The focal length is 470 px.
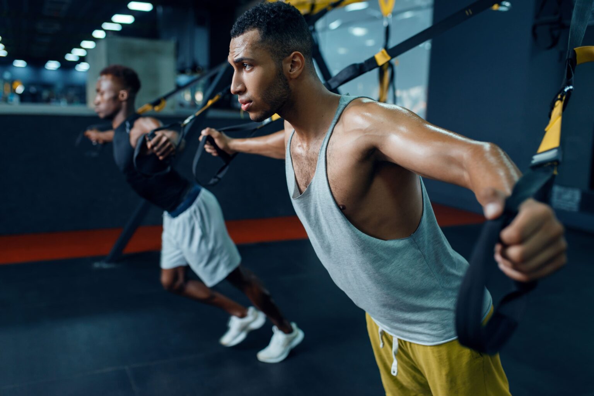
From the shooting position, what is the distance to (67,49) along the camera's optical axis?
68.9 ft

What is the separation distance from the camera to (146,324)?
277cm

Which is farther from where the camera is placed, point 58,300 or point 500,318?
point 58,300

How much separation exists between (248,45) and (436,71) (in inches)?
242

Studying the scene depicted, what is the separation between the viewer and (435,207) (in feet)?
21.9

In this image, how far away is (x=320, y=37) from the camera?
27.0 ft

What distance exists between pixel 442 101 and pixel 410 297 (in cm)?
593

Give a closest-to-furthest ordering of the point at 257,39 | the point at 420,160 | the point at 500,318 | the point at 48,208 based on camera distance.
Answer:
1. the point at 500,318
2. the point at 420,160
3. the point at 257,39
4. the point at 48,208

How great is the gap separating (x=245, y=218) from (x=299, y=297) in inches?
94.9

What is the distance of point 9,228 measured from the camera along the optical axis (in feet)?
15.1

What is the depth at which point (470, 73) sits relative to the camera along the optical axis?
6.05 metres

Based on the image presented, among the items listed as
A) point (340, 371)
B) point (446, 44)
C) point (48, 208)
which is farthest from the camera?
point (446, 44)

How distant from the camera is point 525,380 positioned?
222cm

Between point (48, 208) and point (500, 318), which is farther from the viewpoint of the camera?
point (48, 208)

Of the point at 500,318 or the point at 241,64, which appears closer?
the point at 500,318

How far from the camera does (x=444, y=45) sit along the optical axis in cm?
641

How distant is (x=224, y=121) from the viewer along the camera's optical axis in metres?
5.23

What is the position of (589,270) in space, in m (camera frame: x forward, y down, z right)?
(3.85, 0.59, 2.38)

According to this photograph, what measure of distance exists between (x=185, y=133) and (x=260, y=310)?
150 centimetres

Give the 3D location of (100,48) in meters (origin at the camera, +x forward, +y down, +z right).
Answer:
(4.68, -1.47, -1.94)

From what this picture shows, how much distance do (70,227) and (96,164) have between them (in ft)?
2.28

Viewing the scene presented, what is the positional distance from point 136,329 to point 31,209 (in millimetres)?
2642

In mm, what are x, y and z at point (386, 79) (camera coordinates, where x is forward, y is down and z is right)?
(2715, -680, 511)
